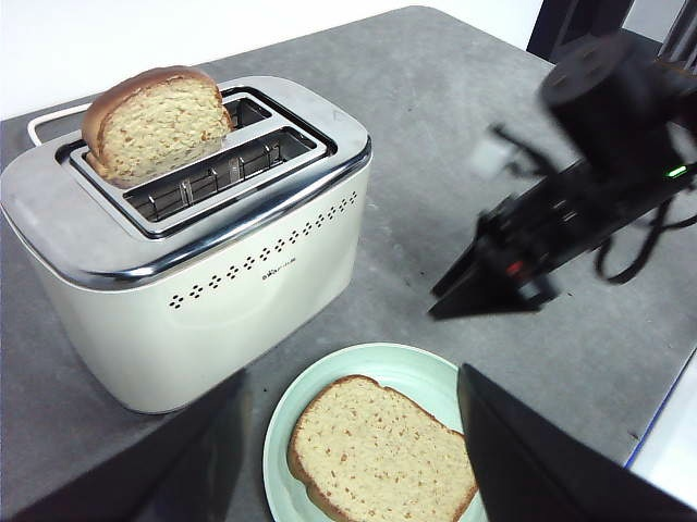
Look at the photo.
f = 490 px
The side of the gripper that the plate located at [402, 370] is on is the right.
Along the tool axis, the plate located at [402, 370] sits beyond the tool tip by 29 centimetres.
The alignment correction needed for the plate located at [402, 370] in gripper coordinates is 4 centimetres right and 19 centimetres down.
